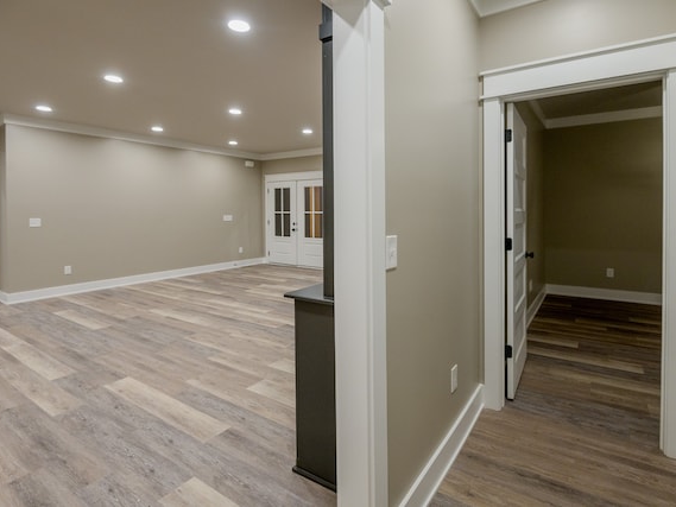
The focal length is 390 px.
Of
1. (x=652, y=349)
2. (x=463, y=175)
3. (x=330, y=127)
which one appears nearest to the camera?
(x=330, y=127)

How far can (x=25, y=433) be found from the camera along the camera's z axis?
228 cm

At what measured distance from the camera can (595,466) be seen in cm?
188

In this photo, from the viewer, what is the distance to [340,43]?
1.29 meters

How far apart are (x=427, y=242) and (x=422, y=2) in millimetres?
1018

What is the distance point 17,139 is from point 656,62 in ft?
23.0

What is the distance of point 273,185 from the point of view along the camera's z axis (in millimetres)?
9031

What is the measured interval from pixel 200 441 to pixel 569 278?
5406 millimetres

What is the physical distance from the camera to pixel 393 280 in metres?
1.45

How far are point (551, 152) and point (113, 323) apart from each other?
616cm

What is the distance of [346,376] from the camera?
1.36m

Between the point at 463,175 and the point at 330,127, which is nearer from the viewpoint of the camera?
the point at 330,127

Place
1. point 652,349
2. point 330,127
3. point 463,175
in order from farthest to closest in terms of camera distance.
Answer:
point 652,349
point 463,175
point 330,127

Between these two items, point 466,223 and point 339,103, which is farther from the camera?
point 466,223

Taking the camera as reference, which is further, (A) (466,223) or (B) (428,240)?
(A) (466,223)

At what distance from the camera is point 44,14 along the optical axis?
270 centimetres

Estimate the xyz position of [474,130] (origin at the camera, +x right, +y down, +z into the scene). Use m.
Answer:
(0.82, -0.74, 2.32)

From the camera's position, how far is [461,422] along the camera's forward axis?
210 cm

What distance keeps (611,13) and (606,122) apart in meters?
3.97

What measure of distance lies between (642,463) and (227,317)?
3982mm

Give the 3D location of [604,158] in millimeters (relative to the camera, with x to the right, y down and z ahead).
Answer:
(3643, -1301, 5250)

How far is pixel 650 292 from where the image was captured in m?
5.04

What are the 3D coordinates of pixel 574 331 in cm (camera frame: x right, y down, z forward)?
(244, 81, 397)
